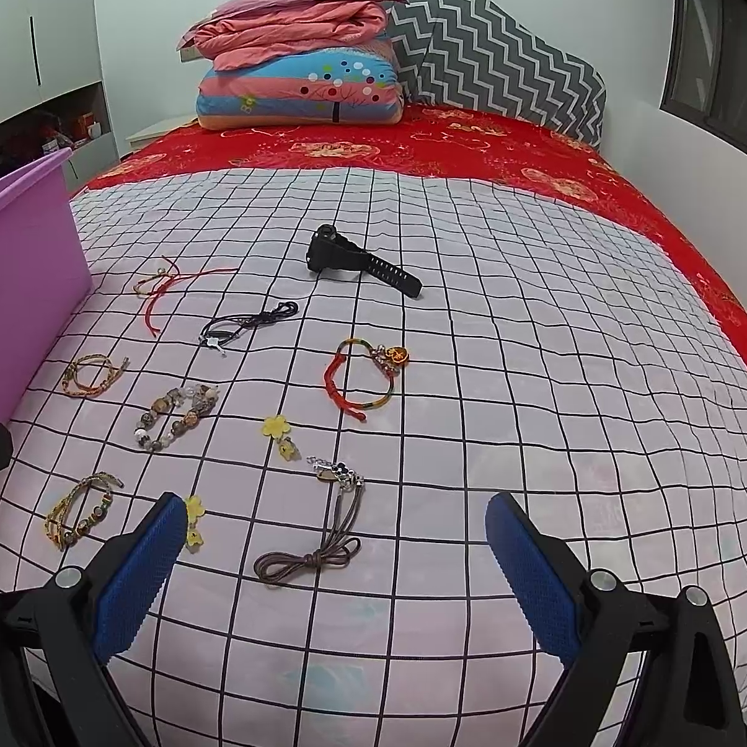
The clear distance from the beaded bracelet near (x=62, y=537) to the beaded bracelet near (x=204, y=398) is 34 millimetres.
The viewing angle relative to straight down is 42°.
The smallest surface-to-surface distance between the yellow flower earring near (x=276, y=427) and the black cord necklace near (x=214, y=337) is 95 millimetres.
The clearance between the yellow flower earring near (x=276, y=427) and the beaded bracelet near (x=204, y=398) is 48 millimetres.
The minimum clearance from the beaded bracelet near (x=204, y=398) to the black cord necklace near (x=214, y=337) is 45 millimetres.
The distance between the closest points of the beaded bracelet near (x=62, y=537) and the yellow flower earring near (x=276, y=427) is 117 millimetres.
